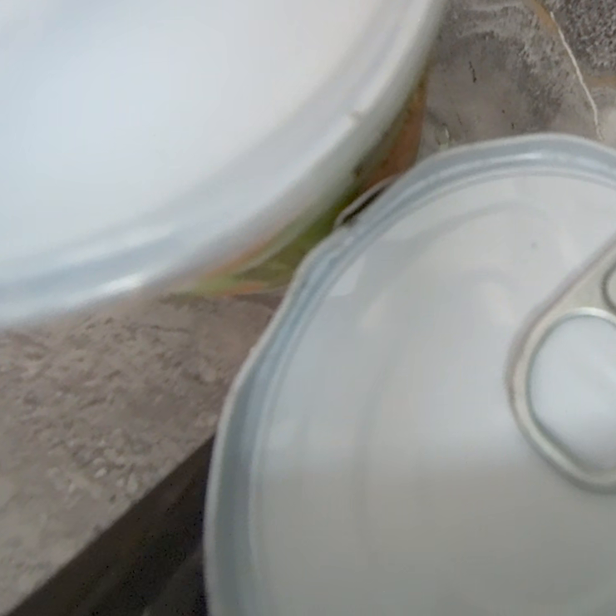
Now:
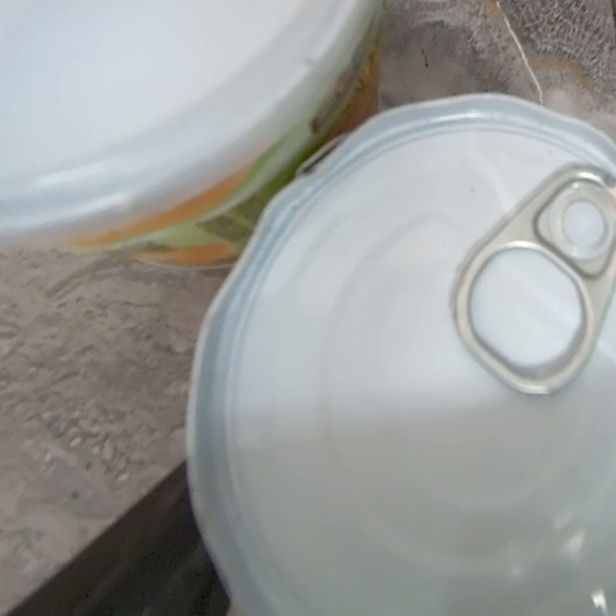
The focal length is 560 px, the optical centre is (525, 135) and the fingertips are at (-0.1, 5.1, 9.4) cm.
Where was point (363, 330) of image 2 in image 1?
[406, 407]
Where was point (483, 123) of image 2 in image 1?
[546, 166]
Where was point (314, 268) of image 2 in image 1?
[354, 332]
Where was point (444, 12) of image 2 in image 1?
[494, 23]
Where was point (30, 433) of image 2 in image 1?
[54, 461]
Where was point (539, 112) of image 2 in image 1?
[609, 154]
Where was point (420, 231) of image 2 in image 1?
[473, 292]
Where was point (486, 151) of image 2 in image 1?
[549, 199]
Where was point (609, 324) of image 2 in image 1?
out of view
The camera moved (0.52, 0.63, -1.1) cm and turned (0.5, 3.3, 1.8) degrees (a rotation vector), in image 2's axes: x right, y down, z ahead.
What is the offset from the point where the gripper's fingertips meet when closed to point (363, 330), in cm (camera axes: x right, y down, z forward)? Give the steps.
Same point in image 1: (406, 407)
Lens distortion: small
With the camera's turn undone = (406, 407) rotated by (-0.5, -3.3, -1.8) degrees = (380, 421)
Disparity in y = 421 − 330 = 91 px
Pixels from centre = 421 − 135 = 286 px
Depth = (focal length × move down − pixels from centre × move ahead) ÷ disparity = (560 × 0.63 − 286 × (-1.1)) ÷ 91 = (352.8 − (-314.6)) ÷ 91 = 667.4 ÷ 91 = 7.3 cm
Right of the camera ≈ -2.1 cm
Down from the camera ≈ 2.4 cm
Offset = (right, down, depth) − fingertips = (-2.1, 2.4, 7.3) − (-0.1, 5.1, 9.4) = (-2.0, -2.7, -2.1) cm
Between the fingers? no
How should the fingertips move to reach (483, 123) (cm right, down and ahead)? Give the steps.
Same point in image 1: (546, 166)
Lens distortion: small
With the camera's turn undone = (546, 166) rotated by (-0.5, -3.3, -1.8) degrees = (515, 171)
Disparity in y = 171 − 123 = 48 px
Pixels from centre = 171 − 135 = 36 px
Depth = (focal length × move down − pixels from centre × move ahead) ÷ disparity = (560 × 0.63 − 36 × (-1.1)) ÷ 48 = (352.8 − (-39.6)) ÷ 48 = 392.4 ÷ 48 = 8.2 cm
Right of the camera = (x − centre x) × depth ÷ focal length = (483 − 525) × 8.2 ÷ 560 = -0.6 cm
Down from the camera = (y − centre y) × depth ÷ focal length = (123 − 135) × 8.2 ÷ 560 = -0.2 cm
Offset = (right, down, depth) − fingertips = (-0.6, -0.2, 8.2) − (-0.1, 5.1, 9.4) = (-0.5, -5.3, -1.2) cm
Between the fingers? no
